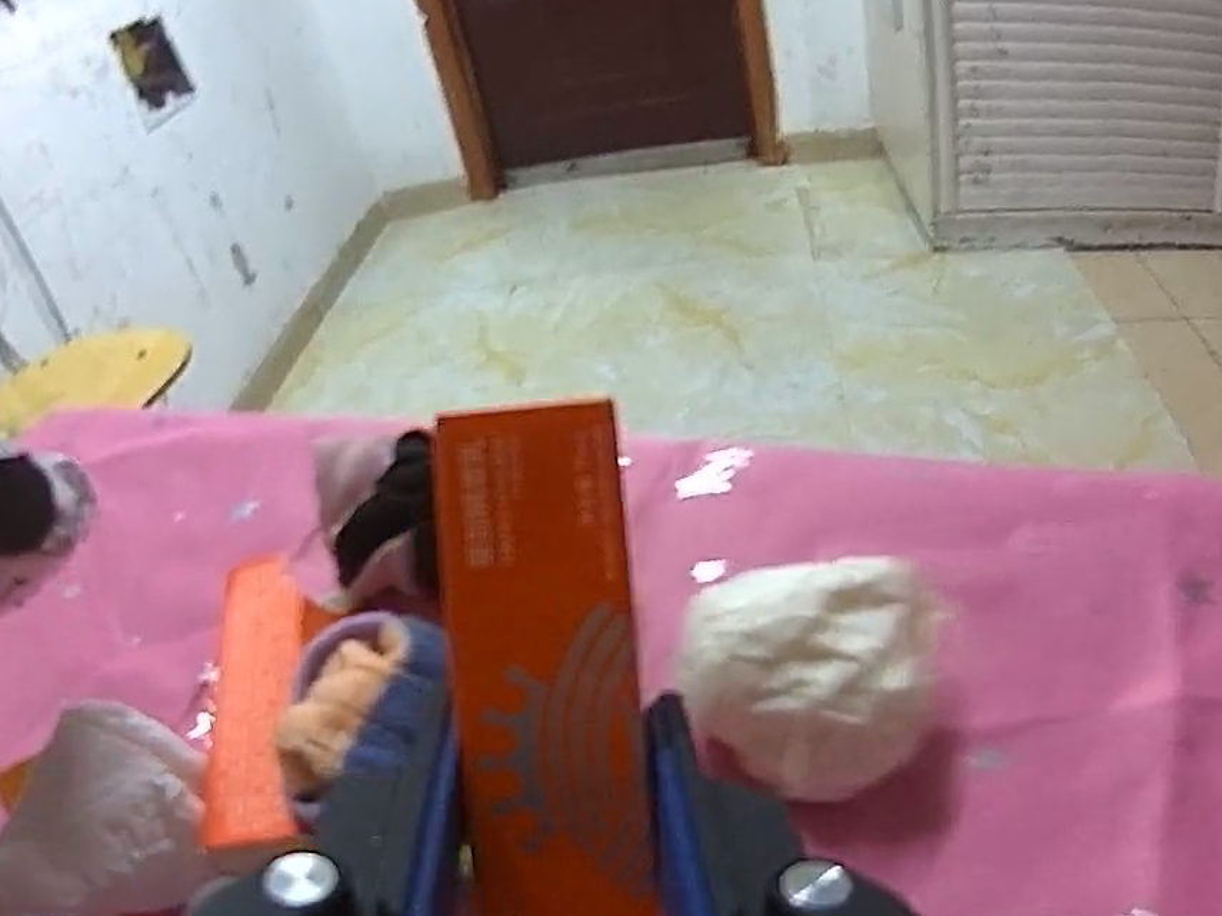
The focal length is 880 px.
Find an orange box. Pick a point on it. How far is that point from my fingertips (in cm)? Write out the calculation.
Where the fingertips would meet: pixel (558, 754), depth ≈ 12.9 cm
Orange box: pixel (525, 483), depth ≈ 10.6 cm
Forward = object depth − fingertip depth = 10.6 − 12.9 = -2.3 cm
Right of the fingertips ≈ -0.4 cm
Down from the fingertips ≈ -4.0 cm
Total distance = √(forward² + right² + down²) = √((-2.3)² + (-0.4)² + (-4.0)²) = 4.6 cm
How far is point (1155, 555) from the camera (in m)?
0.189
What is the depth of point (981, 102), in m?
1.493
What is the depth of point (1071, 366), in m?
1.369
